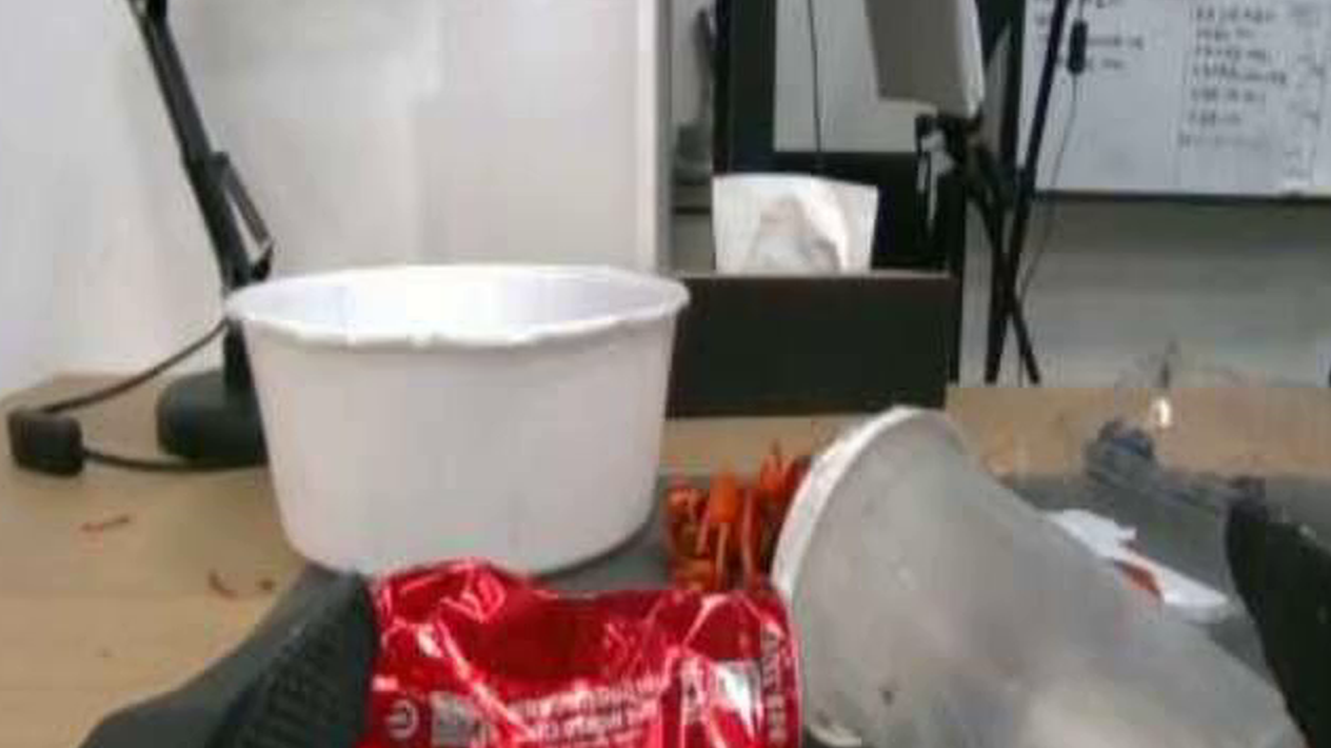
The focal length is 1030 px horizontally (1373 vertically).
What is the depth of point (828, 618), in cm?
30.3
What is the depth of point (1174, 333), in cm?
280.3
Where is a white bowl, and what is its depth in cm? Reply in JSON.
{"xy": [453, 411], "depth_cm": 42.5}
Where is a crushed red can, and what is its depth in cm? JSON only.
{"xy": [552, 732], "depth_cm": 28.8}
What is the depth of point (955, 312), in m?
0.752
